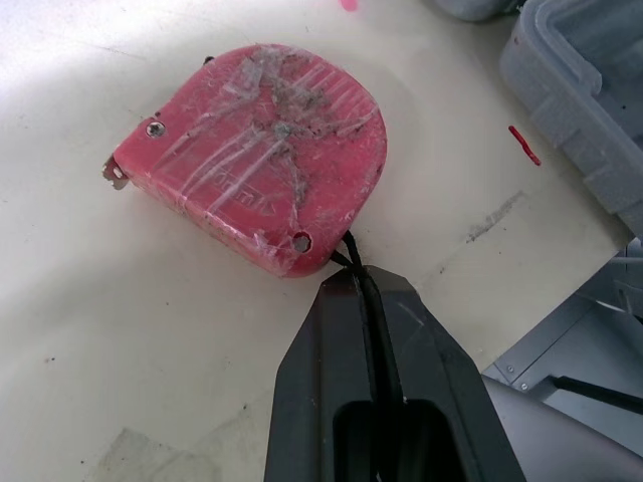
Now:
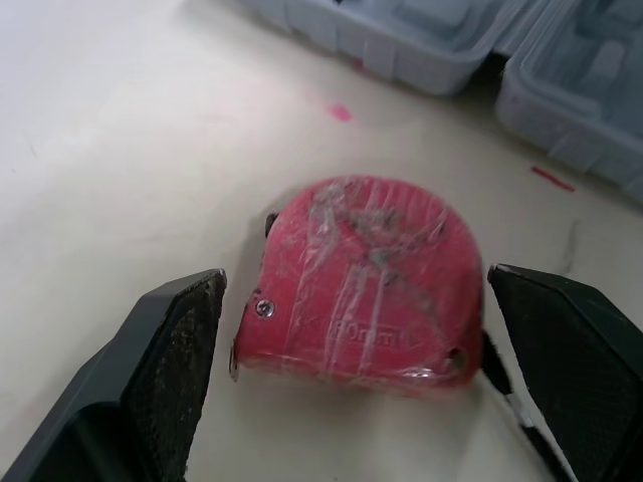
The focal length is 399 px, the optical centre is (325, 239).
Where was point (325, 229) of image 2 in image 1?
[245, 85]
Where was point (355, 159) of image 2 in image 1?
[335, 49]
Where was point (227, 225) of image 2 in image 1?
[183, 63]
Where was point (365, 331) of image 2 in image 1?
[230, 184]
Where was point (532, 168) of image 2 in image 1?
[511, 127]
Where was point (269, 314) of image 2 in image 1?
[155, 136]
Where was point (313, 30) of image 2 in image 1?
out of view
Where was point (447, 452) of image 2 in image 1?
[273, 326]
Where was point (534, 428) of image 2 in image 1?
hidden
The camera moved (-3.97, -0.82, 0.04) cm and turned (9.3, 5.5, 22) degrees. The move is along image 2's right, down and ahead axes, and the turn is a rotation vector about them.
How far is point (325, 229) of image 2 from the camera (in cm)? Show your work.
In image 1: (245, 85)
Lens distortion: small
With the camera's turn undone = (245, 85) rotated by (-9.3, -5.5, -22) degrees = (170, 198)
Disparity in x = 170 − 325 = -155 px
Pixels from centre = 170 − 325 = -155 px
Depth = (focal length × move right − pixels from centre × move ahead) / disparity = (399 × (-3.97) − (-155) × 0.04) / (-155) = (-1584.03 − (-6.2)) / (-155) = -1577.83 / (-155) = 10.2 cm
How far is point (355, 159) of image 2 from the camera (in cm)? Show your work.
In image 1: (335, 49)
Lens distortion: small
With the camera's turn undone = (335, 49) rotated by (-9.3, -5.5, -22) degrees = (241, 137)
Disparity in x = 241 − 355 = -114 px
Pixels from centre = 241 − 325 = -84 px
Depth = (focal length × move right − pixels from centre × move ahead) / disparity = (399 × (-3.97) − (-84) × 0.04) / (-114) = (-1584.03 − (-3.36)) / (-114) = -1580.67 / (-114) = 13.9 cm
